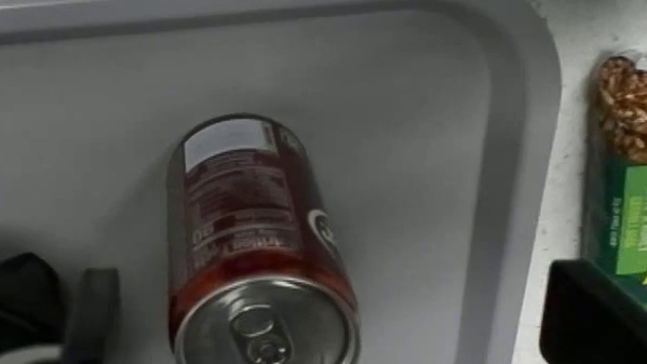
Input: Can you tell if the can located at (259, 258) is more than 4in away from the camera?
Output: yes
Input: Pixel (143, 224) is how far from the camera? (in inches)
Output: 13in
Input: Between pixel (102, 212) and pixel (606, 346), which is further from where the shot was taken?
Output: pixel (102, 212)
Input: How distant is pixel (154, 345) from pixel (193, 176)? (in inches)
Output: 5in
Input: Depth check: is pixel (452, 137) in front of pixel (193, 176) from the camera's point of view?
Output: no
